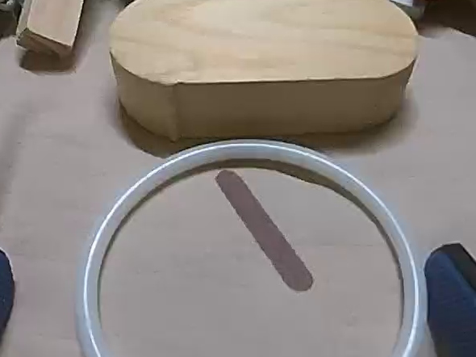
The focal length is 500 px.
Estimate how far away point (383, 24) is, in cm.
14.0
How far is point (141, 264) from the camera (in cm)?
11.2
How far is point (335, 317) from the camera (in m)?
0.104
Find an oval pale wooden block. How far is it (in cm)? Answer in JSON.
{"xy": [259, 60], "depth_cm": 13.0}
